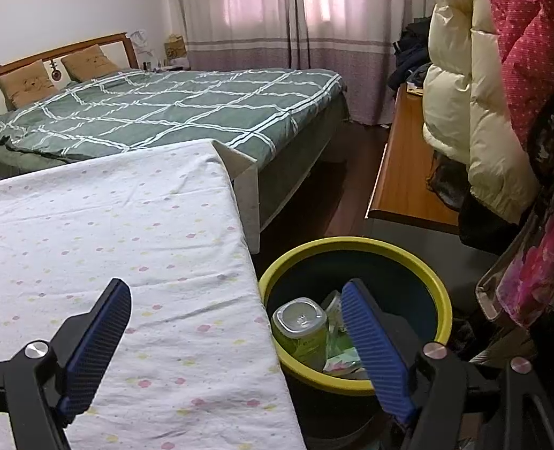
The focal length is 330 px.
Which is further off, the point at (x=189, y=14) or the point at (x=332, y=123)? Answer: the point at (x=189, y=14)
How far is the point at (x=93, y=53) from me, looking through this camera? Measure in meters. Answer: 2.32 m
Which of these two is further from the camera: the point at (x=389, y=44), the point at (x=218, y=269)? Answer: the point at (x=389, y=44)
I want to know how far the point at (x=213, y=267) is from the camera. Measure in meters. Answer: 0.36 m
